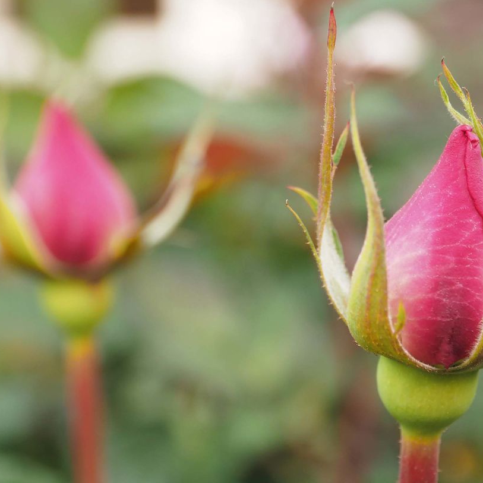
[request] Estimate the physical length of the green sepal at 372,273 from the picture. Report lengths in inches. Roughly is fine. Digits only.
[reply] 1
